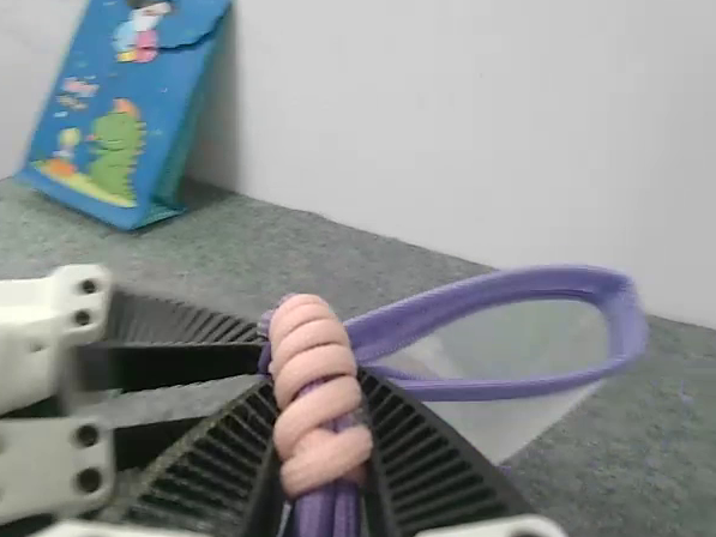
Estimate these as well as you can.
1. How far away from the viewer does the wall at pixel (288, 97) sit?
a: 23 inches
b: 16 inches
a
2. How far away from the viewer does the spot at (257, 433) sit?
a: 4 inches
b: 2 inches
a
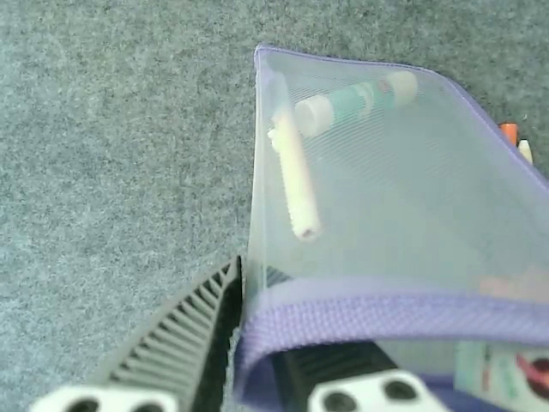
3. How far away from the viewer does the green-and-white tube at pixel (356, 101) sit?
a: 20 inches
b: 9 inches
b
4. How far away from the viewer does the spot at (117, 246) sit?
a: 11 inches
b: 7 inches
a
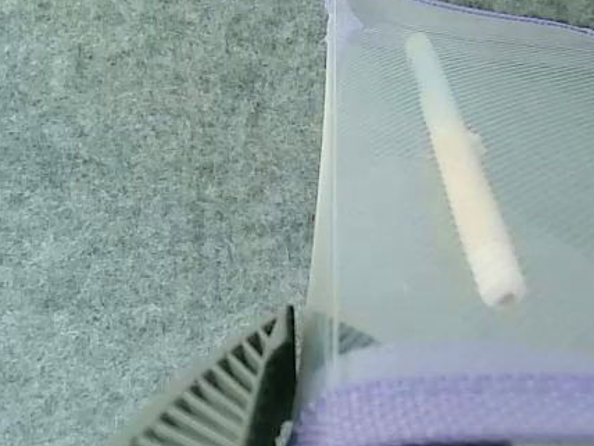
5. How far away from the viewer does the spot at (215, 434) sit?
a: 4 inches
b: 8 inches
a
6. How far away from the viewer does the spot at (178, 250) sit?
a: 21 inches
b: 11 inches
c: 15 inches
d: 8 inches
b
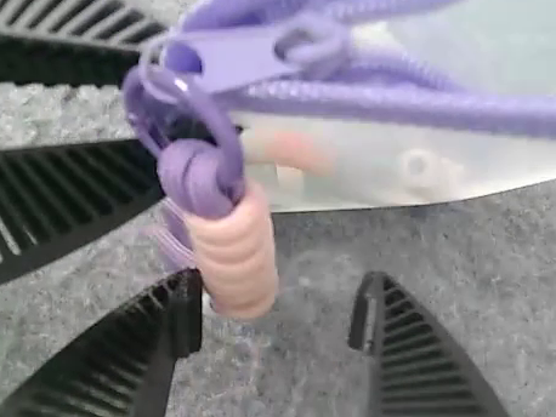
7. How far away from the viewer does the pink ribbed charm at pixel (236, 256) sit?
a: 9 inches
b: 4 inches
b
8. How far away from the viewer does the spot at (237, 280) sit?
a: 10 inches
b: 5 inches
b
